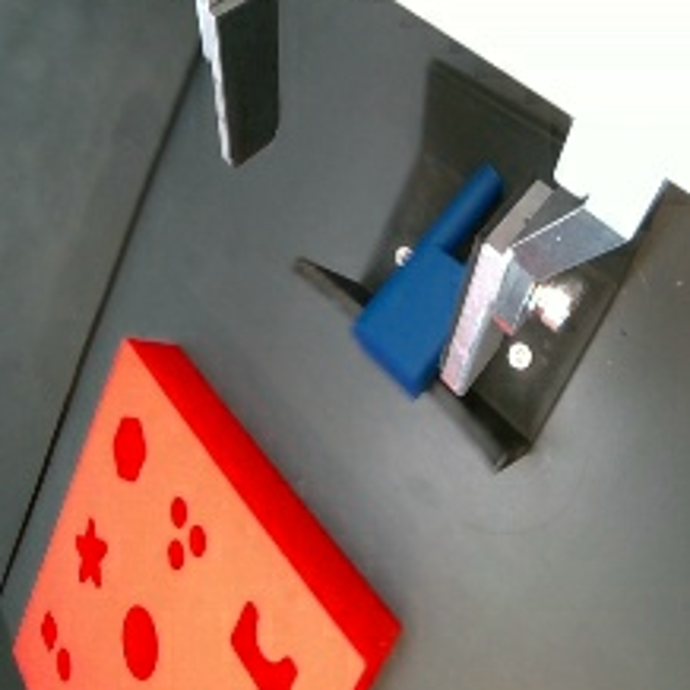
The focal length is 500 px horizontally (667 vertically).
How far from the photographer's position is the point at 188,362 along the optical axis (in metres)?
0.38

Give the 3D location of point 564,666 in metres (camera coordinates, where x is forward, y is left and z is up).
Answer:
(0.250, -0.108, -0.118)

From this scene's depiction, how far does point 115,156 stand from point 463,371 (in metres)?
0.36

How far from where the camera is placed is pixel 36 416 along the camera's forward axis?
0.44 metres

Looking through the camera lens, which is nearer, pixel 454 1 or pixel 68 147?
pixel 454 1

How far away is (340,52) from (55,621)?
377 mm

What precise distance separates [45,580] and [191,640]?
0.16m

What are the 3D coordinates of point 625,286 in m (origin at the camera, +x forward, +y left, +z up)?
(0.246, -0.135, 0.021)

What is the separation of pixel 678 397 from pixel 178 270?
331 millimetres

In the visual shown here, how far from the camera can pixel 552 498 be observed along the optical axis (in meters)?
0.26

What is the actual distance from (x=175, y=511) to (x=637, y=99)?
307 mm

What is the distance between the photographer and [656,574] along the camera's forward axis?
235mm

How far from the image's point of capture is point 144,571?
32.1 cm

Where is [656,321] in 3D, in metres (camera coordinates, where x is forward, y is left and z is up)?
(0.240, -0.146, 0.008)

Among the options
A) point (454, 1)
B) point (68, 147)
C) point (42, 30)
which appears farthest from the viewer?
point (68, 147)

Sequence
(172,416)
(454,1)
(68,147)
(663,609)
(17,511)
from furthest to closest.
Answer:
(17,511)
(68,147)
(172,416)
(663,609)
(454,1)

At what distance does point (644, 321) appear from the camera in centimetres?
24.2

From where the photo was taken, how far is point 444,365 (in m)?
0.13

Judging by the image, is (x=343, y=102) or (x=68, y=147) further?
(x=68, y=147)

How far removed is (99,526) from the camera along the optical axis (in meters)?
0.34

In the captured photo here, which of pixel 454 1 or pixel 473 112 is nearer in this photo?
pixel 454 1

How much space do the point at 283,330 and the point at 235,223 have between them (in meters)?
0.08

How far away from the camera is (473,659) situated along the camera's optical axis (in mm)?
270
